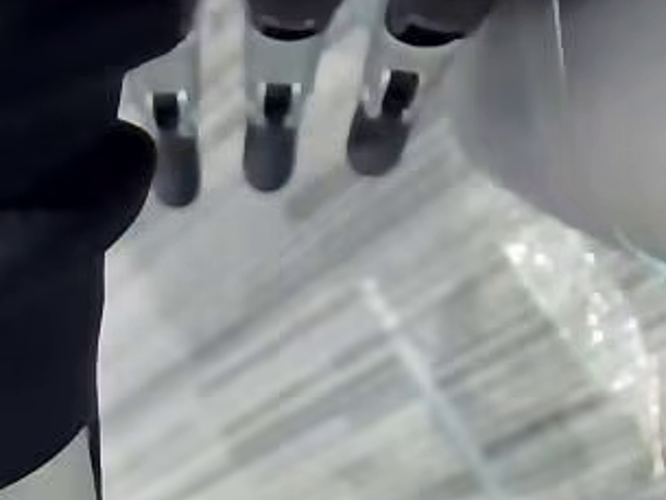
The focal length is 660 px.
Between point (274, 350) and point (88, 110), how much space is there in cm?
65.7

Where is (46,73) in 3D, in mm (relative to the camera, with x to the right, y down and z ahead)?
(-22, -13, 48)

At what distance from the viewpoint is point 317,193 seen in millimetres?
650

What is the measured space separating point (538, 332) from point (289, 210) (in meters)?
0.258

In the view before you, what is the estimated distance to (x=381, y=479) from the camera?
68.6 centimetres

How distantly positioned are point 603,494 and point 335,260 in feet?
1.048

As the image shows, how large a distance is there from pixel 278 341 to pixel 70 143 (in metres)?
0.650

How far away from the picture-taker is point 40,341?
0.061 meters

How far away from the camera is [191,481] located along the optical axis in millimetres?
754

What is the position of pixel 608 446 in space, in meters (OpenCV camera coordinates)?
(0.240, 0.174, 0.612)

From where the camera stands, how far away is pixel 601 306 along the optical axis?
0.592 meters

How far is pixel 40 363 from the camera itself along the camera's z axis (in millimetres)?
63

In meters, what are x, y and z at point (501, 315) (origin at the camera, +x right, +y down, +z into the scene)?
(0.151, 0.060, 0.620)

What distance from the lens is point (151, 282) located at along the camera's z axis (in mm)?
725

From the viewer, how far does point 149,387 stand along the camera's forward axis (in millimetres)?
749

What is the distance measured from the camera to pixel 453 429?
2.146ft
